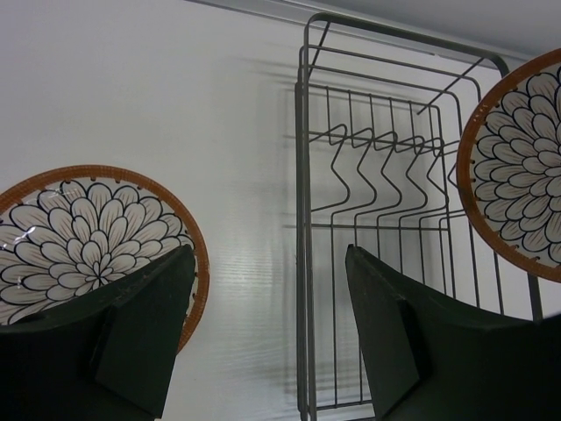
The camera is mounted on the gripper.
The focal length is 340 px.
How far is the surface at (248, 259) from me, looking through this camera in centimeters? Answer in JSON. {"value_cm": 37.5}
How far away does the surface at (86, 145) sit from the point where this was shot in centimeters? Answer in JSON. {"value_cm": 34.6}
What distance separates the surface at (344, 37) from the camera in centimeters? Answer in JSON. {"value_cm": 46.8}
